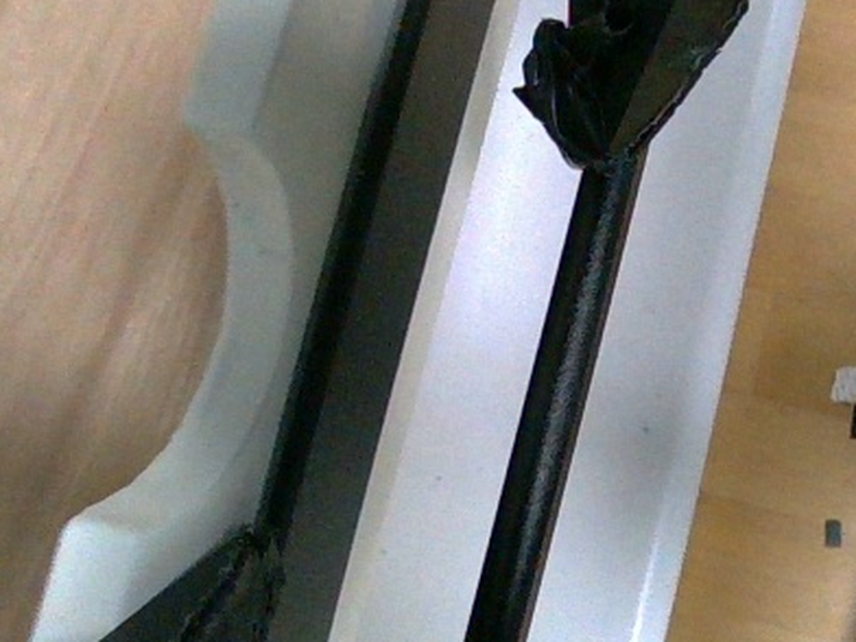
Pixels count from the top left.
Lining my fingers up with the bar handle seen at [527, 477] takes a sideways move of 1.0 cm to the left.
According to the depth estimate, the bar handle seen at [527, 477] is 11.6 cm from the camera.
